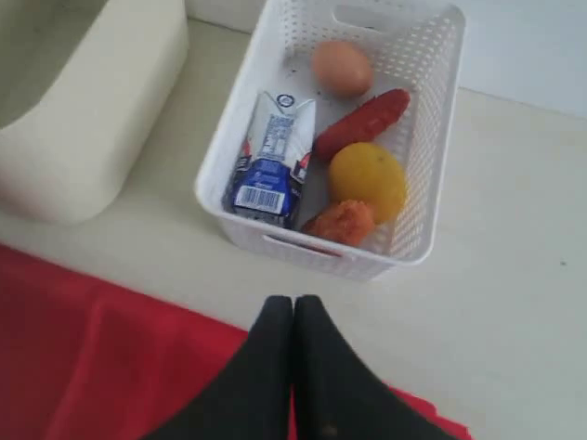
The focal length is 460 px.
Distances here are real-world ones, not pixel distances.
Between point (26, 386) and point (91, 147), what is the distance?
167 millimetres

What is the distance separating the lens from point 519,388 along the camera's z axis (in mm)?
325

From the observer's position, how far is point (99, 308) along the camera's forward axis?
1.074 feet

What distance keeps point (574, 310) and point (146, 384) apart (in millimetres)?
311

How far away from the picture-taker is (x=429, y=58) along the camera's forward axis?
0.376m

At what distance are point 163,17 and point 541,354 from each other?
0.367 m

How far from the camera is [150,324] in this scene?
1.063 ft

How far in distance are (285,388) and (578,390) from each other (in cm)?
32.9

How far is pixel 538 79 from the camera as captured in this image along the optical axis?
38.1cm

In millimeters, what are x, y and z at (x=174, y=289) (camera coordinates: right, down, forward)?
(-89, 51, 344)

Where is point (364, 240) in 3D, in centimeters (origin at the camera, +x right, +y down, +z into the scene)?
(5.5, 1.6, 35.8)

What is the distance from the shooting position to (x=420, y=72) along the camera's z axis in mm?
394

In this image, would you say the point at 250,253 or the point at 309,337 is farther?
the point at 250,253

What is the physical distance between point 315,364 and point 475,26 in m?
0.348

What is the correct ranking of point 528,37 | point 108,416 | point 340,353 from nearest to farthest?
point 340,353 → point 108,416 → point 528,37

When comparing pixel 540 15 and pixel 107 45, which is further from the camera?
pixel 540 15

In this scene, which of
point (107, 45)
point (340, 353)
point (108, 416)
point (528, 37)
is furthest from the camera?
point (528, 37)

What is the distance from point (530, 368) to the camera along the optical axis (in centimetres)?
33.0

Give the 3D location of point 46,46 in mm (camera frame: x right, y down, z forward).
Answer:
(-225, -158, 415)

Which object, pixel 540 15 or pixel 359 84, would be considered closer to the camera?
pixel 540 15

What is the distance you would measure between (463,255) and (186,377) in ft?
0.731

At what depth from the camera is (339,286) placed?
34.9 cm

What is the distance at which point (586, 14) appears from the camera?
31.4 centimetres
